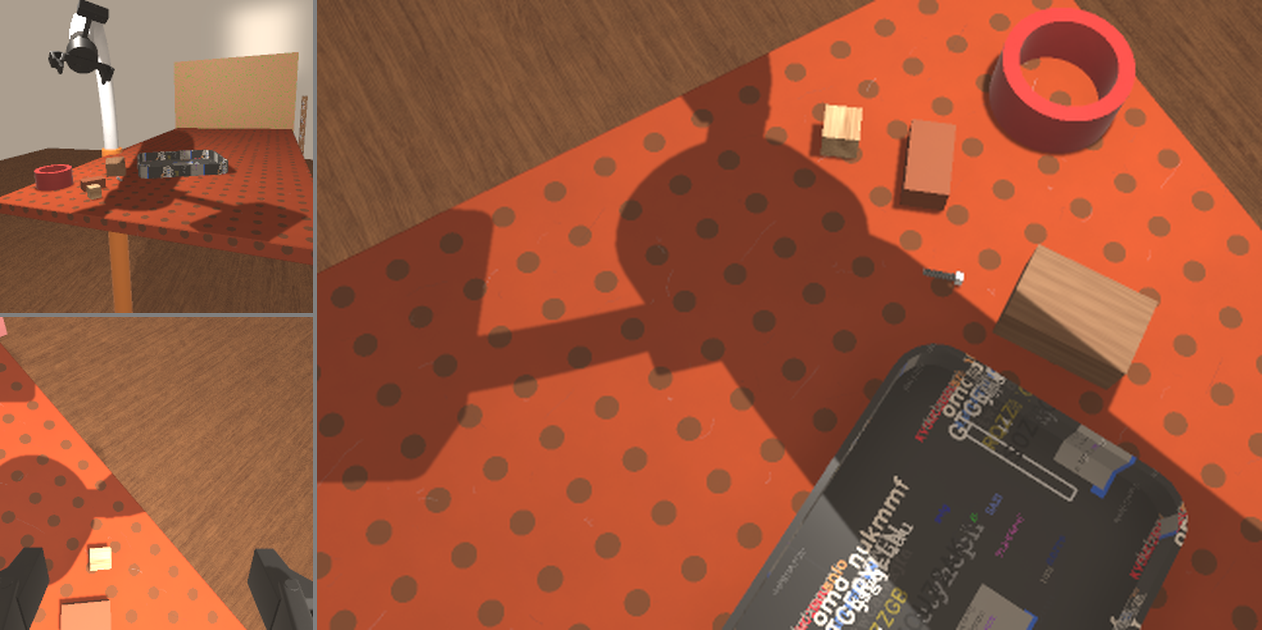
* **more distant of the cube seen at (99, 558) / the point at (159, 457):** the point at (159, 457)
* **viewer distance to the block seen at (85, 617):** 34 centimetres
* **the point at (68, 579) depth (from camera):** 38 centimetres
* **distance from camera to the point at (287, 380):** 198 centimetres
